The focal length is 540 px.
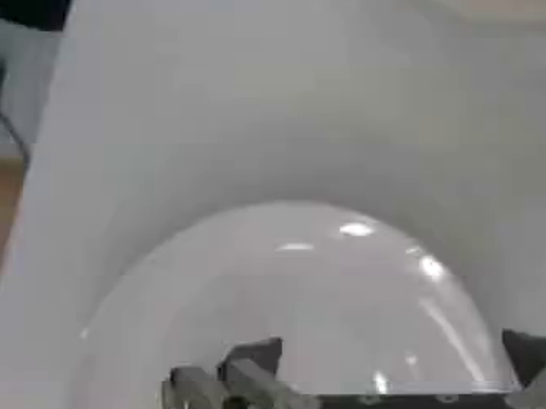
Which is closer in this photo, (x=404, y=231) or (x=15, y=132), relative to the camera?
(x=404, y=231)

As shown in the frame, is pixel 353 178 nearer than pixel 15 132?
Yes

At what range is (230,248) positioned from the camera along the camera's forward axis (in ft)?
1.296

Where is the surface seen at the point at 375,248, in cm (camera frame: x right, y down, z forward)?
(7.5, 3.2, 38.6)

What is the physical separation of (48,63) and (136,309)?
64.5 cm

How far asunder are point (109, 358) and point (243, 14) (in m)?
0.265

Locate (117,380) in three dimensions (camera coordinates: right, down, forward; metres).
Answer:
(-0.107, 0.124, 0.400)

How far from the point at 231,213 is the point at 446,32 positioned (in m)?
0.215

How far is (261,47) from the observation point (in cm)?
41.1

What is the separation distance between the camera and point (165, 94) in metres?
0.414

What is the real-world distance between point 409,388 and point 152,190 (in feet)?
0.795

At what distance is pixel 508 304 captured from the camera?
15.68 inches

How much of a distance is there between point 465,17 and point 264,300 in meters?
0.265

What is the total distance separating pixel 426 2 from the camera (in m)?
0.405

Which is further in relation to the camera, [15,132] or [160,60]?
[15,132]

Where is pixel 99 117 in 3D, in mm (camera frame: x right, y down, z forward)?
(-122, -62, 416)

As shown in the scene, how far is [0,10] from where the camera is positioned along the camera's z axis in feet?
2.824

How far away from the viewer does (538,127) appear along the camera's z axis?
0.399m

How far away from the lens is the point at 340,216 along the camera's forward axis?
0.383 m

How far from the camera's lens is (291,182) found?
40.9cm

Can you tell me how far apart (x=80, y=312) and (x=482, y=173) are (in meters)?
0.316
